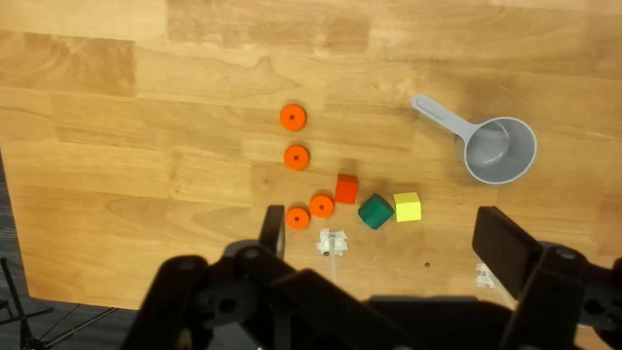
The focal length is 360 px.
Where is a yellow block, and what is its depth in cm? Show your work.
Position in the image: (407, 207)
Endpoints: (406, 192), (409, 221)
Span in the image = sqrt((409 - 406)**2 + (221 - 192)**2) = 29 px
Physical span ~ 4.2 cm
Depth = focal length * physical span / span in the image = 360 * 4.2 / 29 = 52.1 cm
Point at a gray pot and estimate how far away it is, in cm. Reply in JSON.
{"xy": [522, 151], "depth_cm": 46.2}
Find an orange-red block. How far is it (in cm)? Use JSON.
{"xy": [346, 189], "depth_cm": 49.8}
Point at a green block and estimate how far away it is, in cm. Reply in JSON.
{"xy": [376, 211], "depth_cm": 49.8}
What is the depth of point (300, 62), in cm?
48.1
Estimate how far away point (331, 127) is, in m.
0.51
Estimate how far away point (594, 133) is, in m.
0.48
